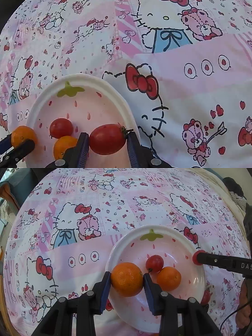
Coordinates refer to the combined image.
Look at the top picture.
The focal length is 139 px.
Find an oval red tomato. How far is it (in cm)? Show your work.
Position in the image: (107, 139)
Endpoints: (102, 124), (110, 154)
Apparent size = √((110 − 102)² + (154 − 124)²) = 31 px
Actual size ≈ 2.8 cm
Distance = focal length × actual size / apparent size = 139 × 2.8 / 31 = 12.6 cm
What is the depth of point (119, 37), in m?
0.170
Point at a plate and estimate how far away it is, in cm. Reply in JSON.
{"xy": [124, 107], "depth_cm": 14.7}
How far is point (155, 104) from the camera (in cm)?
14.4
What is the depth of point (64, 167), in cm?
7.2
